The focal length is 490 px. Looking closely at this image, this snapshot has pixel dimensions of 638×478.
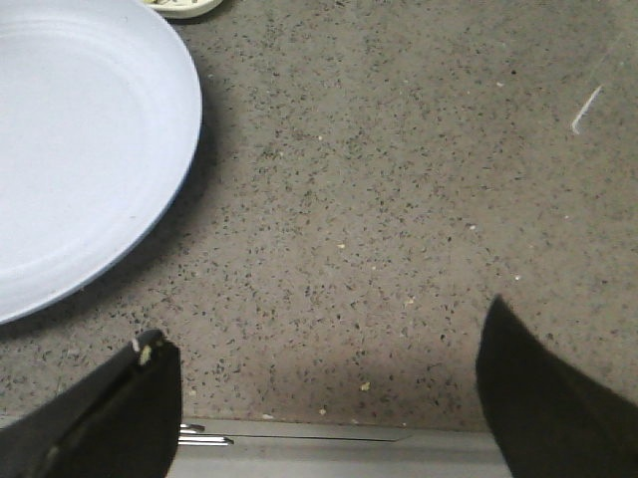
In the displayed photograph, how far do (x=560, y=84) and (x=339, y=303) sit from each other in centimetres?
20.6

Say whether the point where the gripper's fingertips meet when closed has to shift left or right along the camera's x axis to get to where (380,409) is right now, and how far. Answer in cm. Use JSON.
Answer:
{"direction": "right", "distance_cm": 2.6}

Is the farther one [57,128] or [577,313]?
[57,128]

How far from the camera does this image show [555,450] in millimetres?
82

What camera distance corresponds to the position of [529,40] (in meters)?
0.332

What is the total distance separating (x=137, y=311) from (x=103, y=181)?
79 mm

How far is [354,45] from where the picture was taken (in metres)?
0.327

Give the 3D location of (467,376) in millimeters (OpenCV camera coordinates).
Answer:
(71, 70, 232)

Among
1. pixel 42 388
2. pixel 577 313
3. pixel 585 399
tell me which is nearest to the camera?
pixel 585 399

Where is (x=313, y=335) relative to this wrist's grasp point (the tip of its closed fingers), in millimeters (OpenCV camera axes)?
(-4, 21, 123)

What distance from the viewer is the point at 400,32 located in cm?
33.3

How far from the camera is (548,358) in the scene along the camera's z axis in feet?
0.304

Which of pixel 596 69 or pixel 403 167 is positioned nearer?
pixel 403 167

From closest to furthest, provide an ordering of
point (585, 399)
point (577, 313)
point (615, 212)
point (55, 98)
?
point (585, 399), point (577, 313), point (615, 212), point (55, 98)

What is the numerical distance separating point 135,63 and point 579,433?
302mm

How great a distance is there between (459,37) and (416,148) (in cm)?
9.9

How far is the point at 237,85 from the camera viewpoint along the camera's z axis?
31.0 centimetres

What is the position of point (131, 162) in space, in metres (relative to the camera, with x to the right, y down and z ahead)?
(-0.104, -0.036, 0.278)

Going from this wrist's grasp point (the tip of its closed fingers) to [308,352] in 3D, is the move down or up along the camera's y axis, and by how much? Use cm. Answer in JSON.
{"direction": "down", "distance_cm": 2.8}

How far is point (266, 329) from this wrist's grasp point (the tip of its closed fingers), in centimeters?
12.8

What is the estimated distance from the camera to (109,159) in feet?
0.918

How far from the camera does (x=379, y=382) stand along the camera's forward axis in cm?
23.0

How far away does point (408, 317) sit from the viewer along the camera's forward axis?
245 mm

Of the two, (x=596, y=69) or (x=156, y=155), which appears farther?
(x=596, y=69)

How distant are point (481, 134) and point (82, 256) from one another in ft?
0.764

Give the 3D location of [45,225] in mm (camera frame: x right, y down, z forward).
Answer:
(-143, -1, 261)

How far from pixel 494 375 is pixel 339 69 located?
25.2 cm
